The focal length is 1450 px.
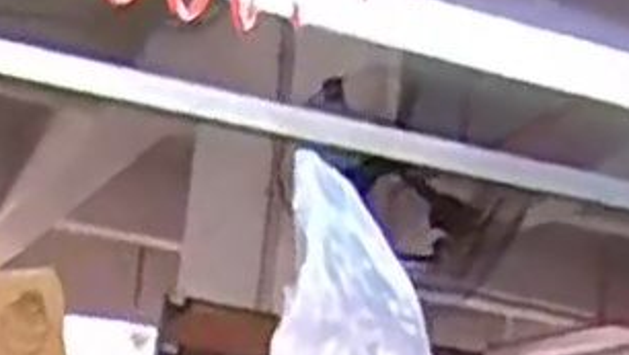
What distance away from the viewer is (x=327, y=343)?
2.776 ft

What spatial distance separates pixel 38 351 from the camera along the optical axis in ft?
2.310

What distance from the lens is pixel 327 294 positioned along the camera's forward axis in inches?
33.47

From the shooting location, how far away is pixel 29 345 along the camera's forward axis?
0.702 metres

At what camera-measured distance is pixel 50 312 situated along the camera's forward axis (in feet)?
2.327

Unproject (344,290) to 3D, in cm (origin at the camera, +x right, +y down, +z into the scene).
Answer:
(1.8, 6.7, 85.7)

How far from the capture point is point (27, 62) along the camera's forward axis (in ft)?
3.692

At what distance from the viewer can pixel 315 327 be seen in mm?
848

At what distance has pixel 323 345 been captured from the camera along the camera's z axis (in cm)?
84.4

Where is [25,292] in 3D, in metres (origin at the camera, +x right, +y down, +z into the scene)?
(-0.141, 0.056, 0.705)

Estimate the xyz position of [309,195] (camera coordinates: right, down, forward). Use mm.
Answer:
(-3, 12, 907)

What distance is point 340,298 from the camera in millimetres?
855
